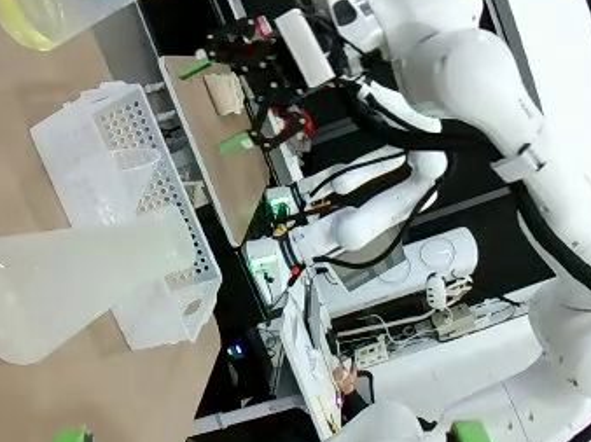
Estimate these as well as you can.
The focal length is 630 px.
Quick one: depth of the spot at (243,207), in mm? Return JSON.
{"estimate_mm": 2182}
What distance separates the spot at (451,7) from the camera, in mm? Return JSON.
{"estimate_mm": 647}
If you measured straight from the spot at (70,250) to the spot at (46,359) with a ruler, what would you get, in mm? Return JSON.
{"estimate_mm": 136}
